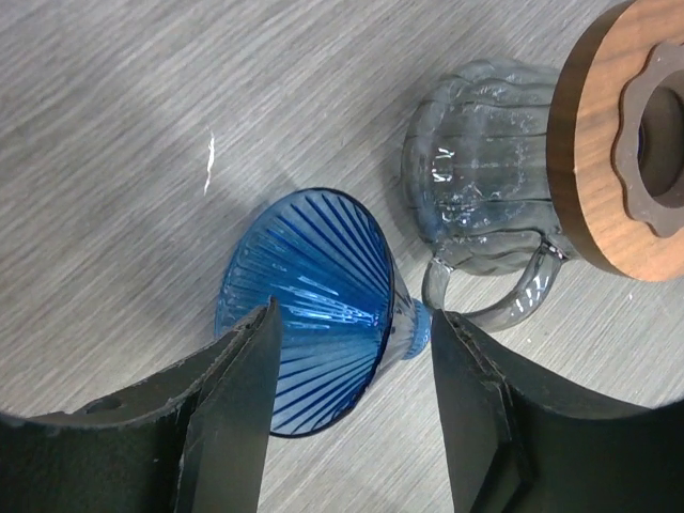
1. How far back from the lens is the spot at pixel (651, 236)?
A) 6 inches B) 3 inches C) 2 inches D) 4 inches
A) 6 inches
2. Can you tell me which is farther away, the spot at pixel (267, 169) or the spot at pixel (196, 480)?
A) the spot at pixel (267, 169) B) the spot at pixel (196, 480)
A) the spot at pixel (267, 169)
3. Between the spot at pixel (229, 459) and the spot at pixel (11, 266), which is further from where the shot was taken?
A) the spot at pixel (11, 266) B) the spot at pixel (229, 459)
A) the spot at pixel (11, 266)
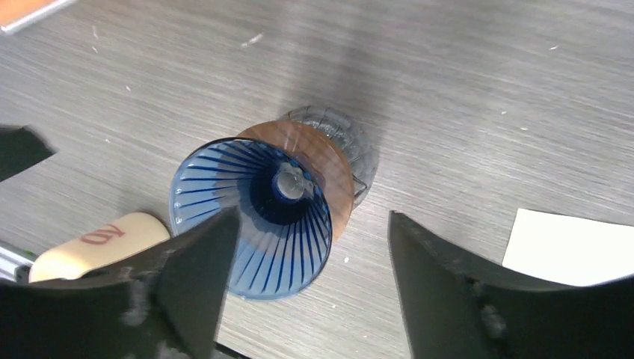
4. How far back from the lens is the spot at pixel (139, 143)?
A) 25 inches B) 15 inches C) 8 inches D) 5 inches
B) 15 inches
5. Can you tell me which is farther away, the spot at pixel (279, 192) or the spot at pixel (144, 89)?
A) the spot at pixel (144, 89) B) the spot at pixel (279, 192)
A) the spot at pixel (144, 89)
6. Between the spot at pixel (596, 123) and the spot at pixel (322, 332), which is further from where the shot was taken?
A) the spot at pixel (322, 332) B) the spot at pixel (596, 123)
A) the spot at pixel (322, 332)
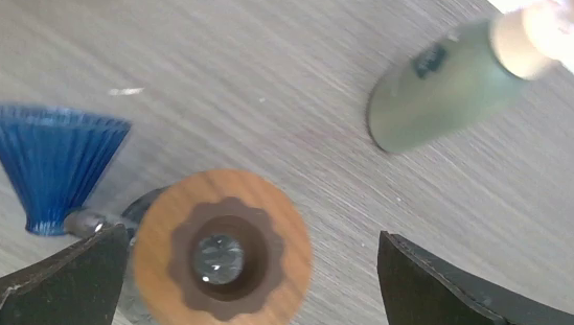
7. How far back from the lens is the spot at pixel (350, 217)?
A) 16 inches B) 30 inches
A) 16 inches
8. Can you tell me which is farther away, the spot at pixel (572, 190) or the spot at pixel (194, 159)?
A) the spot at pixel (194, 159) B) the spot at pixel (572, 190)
B) the spot at pixel (572, 190)
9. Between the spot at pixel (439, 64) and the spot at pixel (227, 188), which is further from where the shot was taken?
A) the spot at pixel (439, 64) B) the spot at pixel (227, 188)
A) the spot at pixel (439, 64)
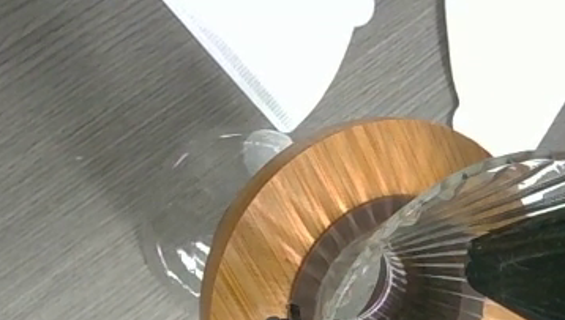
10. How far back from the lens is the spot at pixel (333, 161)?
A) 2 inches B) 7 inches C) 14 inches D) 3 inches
B) 7 inches
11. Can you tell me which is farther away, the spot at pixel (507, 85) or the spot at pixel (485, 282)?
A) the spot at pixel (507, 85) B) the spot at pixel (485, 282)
A) the spot at pixel (507, 85)
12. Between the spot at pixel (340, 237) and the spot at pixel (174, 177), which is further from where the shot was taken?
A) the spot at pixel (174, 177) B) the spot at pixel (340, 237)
A) the spot at pixel (174, 177)
